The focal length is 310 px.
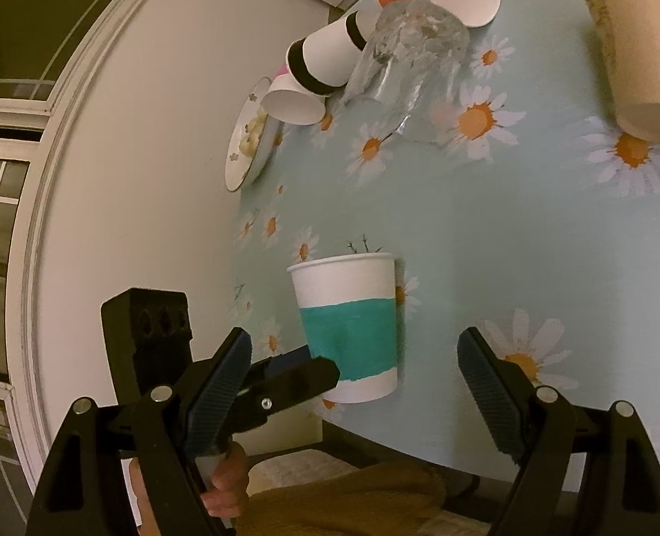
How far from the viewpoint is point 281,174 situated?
0.41 m

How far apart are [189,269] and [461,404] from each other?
71.8 centimetres

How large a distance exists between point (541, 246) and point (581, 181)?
0.04m

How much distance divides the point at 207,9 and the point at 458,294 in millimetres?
1277

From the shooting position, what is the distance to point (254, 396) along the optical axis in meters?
0.14

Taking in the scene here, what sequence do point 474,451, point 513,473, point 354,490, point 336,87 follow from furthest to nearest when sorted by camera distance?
point 354,490
point 336,87
point 474,451
point 513,473

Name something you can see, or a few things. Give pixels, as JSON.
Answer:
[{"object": "tan paper cup", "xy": [650, 46]}, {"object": "clear glass", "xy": [410, 52]}]

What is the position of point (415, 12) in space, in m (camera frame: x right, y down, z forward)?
(0.050, -0.158, 0.136)

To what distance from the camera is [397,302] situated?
0.21 m

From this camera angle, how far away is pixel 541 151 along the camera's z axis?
129mm

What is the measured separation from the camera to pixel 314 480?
558 millimetres

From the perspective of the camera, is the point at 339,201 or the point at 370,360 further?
the point at 339,201

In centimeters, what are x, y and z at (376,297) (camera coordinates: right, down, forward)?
(2.8, 1.8, 18.3)

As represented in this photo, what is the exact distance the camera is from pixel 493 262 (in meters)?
0.15

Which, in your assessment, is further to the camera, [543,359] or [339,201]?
[339,201]

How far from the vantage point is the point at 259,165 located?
42.8cm

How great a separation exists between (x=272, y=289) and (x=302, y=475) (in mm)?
477

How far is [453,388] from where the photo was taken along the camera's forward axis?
168mm
